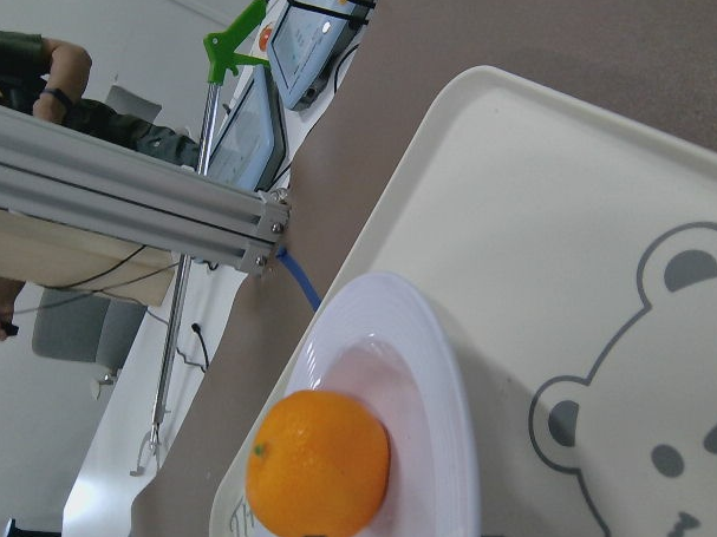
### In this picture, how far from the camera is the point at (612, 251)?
20.7 centimeters or so.

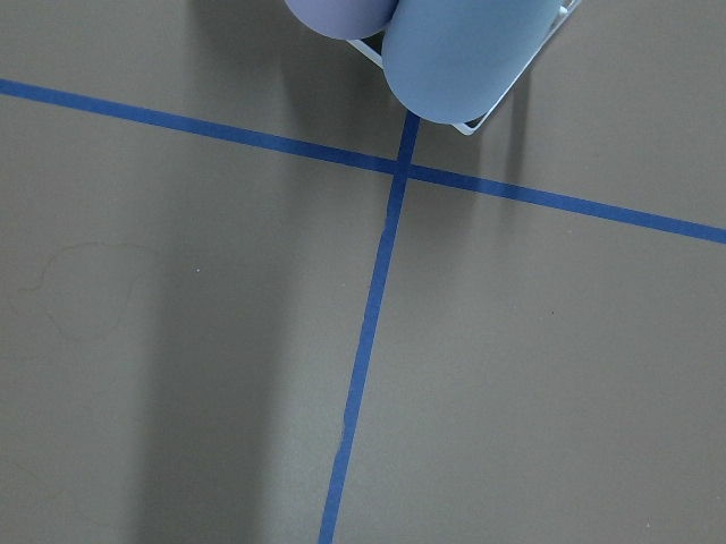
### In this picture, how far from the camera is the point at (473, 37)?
24.1 centimeters or so.

